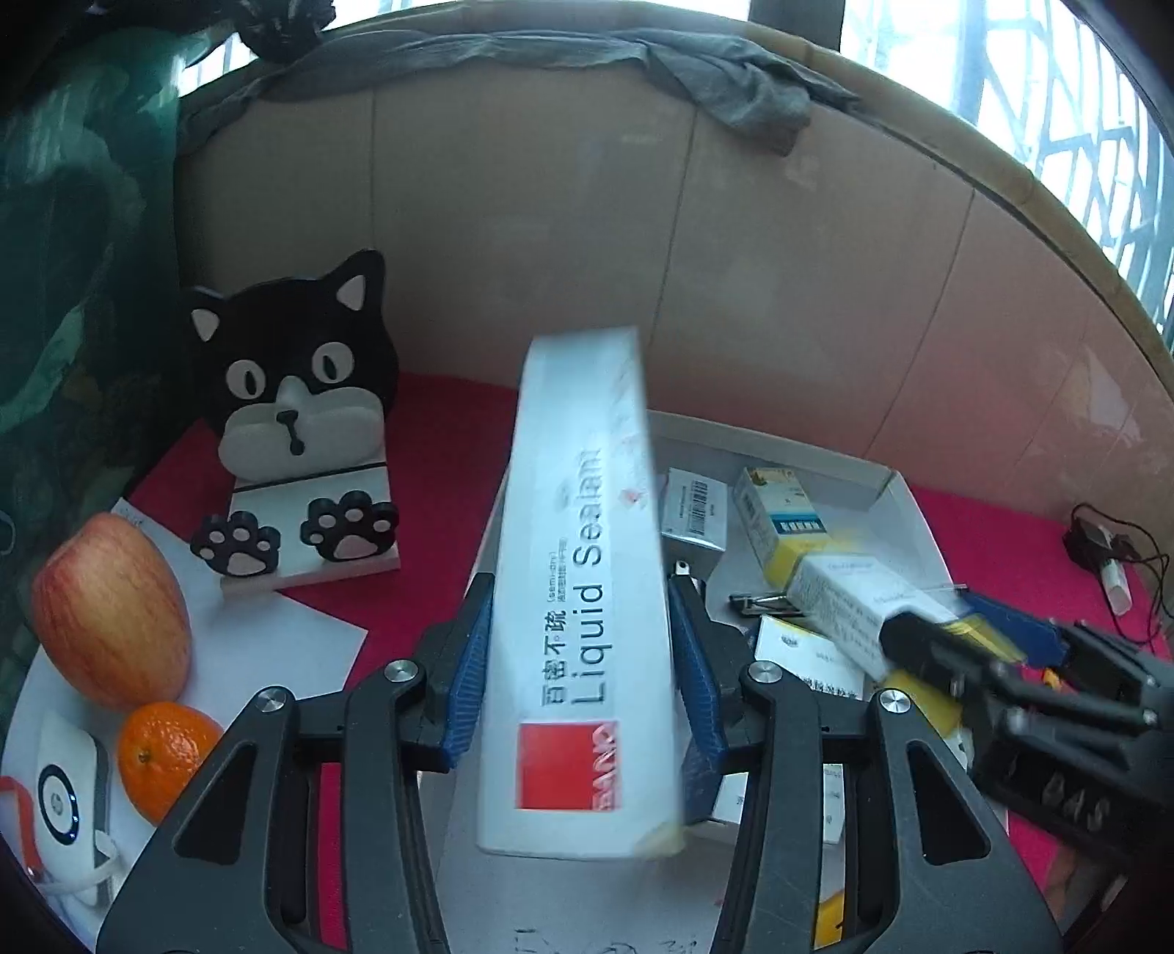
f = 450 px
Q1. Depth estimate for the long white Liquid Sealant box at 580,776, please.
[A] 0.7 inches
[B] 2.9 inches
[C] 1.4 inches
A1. [B] 2.9 inches

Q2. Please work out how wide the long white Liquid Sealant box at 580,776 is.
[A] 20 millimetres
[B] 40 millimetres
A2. [B] 40 millimetres

